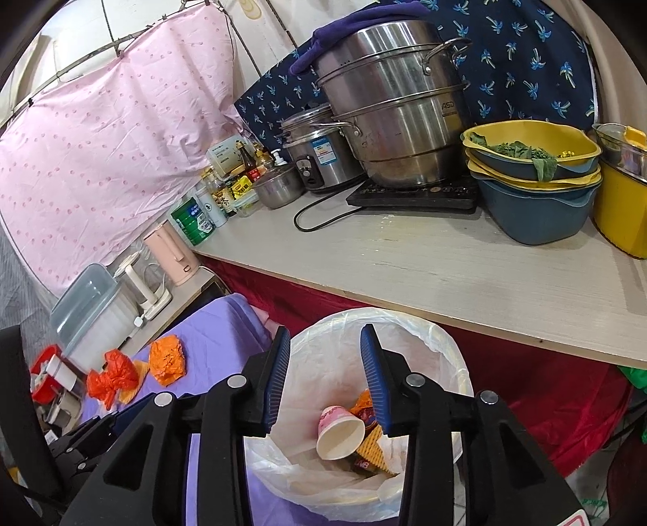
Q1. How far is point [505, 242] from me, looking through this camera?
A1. 30.0 cm

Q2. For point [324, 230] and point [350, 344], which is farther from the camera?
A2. point [324, 230]

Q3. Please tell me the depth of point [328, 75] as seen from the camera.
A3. 35.0 cm

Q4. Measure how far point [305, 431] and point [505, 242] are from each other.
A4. 41.0 cm

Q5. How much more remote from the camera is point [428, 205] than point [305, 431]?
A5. 9.7 cm

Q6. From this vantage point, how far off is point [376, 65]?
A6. 29.6 cm

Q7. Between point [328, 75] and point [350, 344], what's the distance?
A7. 46.3 cm

